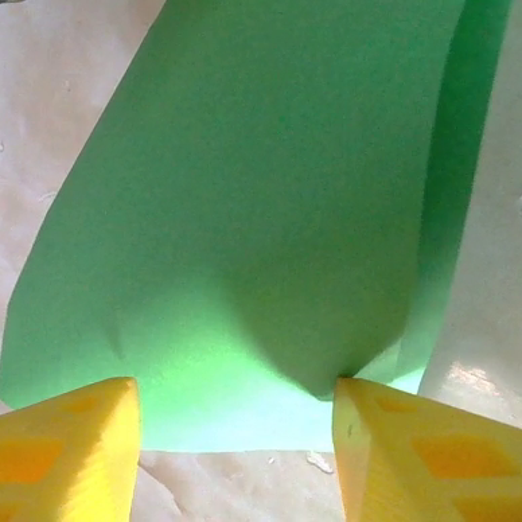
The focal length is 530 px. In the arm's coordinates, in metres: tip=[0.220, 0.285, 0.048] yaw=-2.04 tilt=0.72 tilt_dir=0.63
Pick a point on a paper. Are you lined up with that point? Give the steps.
Paper: pixel (241, 249)
Spot straight below the gripper: (321, 348)
Offset right in the image ≈ -0.022 m
Offset up in the image ≈ 0.019 m
Image right, in the arm's axes = (cos(yaw), sin(yaw)) = (cos(-2.04), sin(-2.04)) = (-0.452, -0.892)
Image up, in the arm's axes = (-sin(yaw), cos(yaw)) = (0.892, -0.452)
Move = offset right × image right + offset up × image up = -0.022 × (-0.452, -0.892) + 0.019 × (0.892, -0.452) = (0.027, 0.011) m
Goal = tip + move = (0.220, 0.285) + (0.027, 0.011) = (0.247, 0.296) m
Distance to move = √(0.027² + 0.011²) = 0.029 m
Lined up (within 0.02 m)? 0.029 ≥ 0.02, so no
